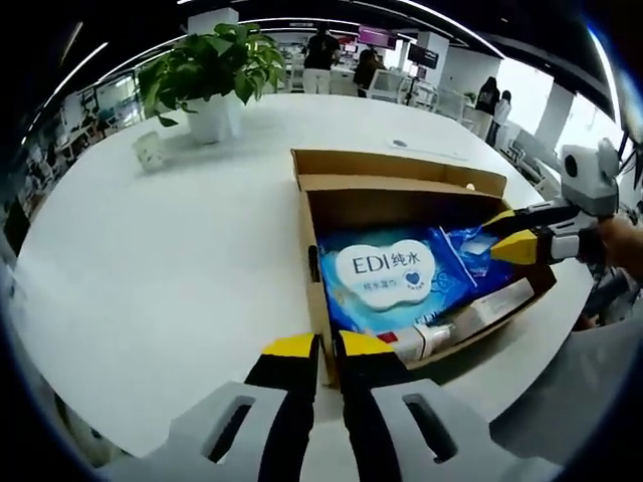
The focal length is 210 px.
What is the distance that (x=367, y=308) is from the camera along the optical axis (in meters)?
0.184

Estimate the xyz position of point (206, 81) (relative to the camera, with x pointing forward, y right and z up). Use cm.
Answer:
(27.6, -23.9, 30.7)

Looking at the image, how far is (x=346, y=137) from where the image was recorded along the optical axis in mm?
491

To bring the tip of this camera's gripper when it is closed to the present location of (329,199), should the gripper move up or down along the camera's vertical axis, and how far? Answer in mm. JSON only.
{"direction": "up", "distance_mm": 88}

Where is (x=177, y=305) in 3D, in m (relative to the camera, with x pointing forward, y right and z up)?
(0.183, -0.168, -0.075)

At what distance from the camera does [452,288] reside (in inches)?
7.62

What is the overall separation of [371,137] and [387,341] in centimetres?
51.2

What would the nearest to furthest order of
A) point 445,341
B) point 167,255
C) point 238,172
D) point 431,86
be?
point 445,341
point 167,255
point 238,172
point 431,86

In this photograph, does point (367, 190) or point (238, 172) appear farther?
point (238, 172)

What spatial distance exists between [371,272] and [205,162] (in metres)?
0.397

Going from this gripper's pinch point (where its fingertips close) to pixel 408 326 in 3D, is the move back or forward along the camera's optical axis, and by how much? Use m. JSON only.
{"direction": "forward", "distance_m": 0.048}

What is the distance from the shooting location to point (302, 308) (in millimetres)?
206

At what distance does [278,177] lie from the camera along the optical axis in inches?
13.66

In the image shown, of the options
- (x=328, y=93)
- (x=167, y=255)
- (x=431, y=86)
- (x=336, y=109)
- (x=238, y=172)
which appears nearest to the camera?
(x=167, y=255)

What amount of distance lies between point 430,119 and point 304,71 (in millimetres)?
2163

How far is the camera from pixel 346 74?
7.441 ft

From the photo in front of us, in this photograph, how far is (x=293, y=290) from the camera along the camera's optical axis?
0.712 feet

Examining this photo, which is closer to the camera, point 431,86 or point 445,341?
point 445,341

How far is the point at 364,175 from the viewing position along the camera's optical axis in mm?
340

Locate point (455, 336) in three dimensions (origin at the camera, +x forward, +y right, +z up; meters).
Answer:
(0.160, 0.121, -0.094)

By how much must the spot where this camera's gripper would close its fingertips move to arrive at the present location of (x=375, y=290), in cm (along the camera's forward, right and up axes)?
(6.9, 4.6, 0.2)

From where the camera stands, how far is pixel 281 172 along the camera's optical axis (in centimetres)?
35.8

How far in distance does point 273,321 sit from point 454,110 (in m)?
3.242

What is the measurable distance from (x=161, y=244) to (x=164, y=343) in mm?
144

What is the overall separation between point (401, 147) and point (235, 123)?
430mm

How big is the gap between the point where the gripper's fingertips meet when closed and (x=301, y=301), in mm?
90

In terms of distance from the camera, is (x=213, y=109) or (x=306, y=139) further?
(x=306, y=139)
